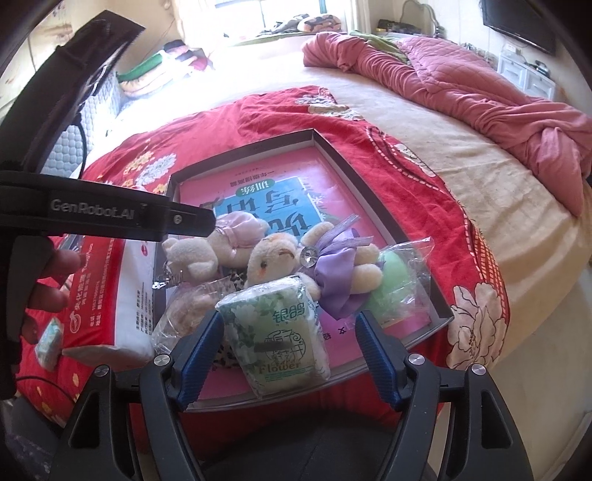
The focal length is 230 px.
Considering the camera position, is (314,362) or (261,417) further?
(261,417)

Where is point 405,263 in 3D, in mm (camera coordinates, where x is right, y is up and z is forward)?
(80, -7, 146)

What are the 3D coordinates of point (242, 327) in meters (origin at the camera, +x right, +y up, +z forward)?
(-0.028, -0.043, 0.127)

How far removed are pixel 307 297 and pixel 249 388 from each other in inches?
3.59

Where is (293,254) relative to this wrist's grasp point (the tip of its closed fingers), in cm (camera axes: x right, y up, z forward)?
(0.0, 3.6, 2.5)

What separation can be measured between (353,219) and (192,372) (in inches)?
5.66

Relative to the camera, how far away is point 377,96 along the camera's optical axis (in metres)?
0.490

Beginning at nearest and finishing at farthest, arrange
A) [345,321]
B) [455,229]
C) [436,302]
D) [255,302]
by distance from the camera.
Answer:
[255,302] → [436,302] → [345,321] → [455,229]

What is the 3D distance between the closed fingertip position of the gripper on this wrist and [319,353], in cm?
3.0

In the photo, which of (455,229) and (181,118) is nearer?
(455,229)

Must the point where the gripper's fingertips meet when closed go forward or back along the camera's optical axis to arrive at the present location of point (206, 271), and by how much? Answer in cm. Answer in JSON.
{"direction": "forward", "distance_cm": 3.1}

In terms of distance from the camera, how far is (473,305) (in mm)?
153

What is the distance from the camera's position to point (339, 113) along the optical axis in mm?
420

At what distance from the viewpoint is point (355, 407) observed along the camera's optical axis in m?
0.150

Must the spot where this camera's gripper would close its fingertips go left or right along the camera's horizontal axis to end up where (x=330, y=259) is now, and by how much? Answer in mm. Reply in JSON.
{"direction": "right", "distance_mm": 24}

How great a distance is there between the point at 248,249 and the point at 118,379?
15.6 centimetres

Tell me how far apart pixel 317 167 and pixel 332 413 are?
0.281m

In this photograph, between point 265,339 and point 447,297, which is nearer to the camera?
point 265,339

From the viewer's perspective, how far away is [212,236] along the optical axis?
0.189 metres

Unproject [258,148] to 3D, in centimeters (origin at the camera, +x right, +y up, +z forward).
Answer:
(-4.9, 15.2, 30.6)

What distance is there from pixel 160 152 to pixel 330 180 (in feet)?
1.406

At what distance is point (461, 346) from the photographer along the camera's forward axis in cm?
14.2

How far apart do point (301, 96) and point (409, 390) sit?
63.6cm

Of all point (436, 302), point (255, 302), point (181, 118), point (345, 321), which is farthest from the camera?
point (181, 118)

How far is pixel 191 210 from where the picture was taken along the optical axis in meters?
0.128

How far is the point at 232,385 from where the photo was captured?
0.154 metres

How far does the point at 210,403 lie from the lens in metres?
0.138
